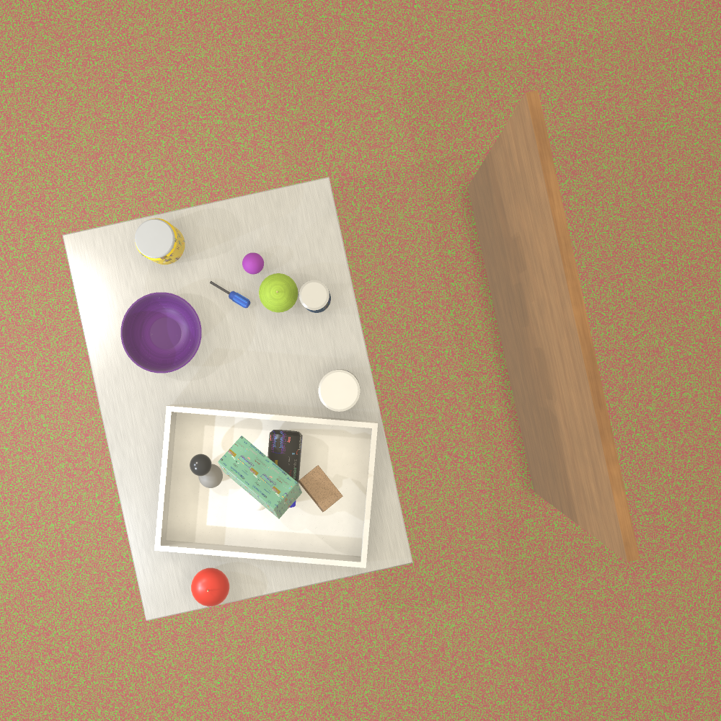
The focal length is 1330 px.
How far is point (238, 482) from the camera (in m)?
2.358
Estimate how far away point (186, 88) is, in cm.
319.5
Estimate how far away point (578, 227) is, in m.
3.195
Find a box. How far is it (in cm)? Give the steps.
Position in the image: (320, 488)
Endpoints: (307, 473), (332, 504)
Size in the image = sqrt((332 - 307)^2 + (504 - 473)^2) = 40 px
Actual size ≈ 7.1 cm
Distance from the camera = focal length * actual size / size in the image = 1330 * 7.1 / 40 = 236.1 cm
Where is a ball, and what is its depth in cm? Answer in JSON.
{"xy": [212, 477], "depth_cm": 240.6}
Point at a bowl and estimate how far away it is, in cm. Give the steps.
Position in the image: (161, 332)
Endpoints: (132, 361), (189, 304)
Size in the image = sqrt((189 - 132)^2 + (361 - 304)^2) = 81 px
Actual size ≈ 14.5 cm
Distance from the camera = focal length * actual size / size in the image = 1330 * 14.5 / 81 = 238.1 cm
